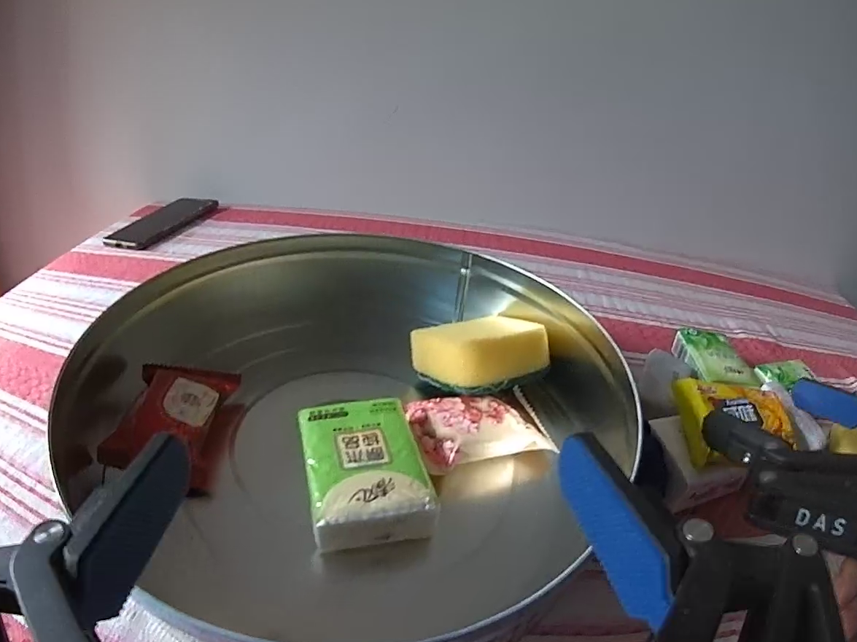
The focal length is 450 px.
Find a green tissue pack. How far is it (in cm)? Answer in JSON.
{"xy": [366, 471], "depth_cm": 17.5}
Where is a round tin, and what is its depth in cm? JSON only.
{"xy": [619, 366], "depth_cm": 18.4}
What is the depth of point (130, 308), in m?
0.23
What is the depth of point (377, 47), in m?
0.46
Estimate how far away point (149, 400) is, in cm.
19.9
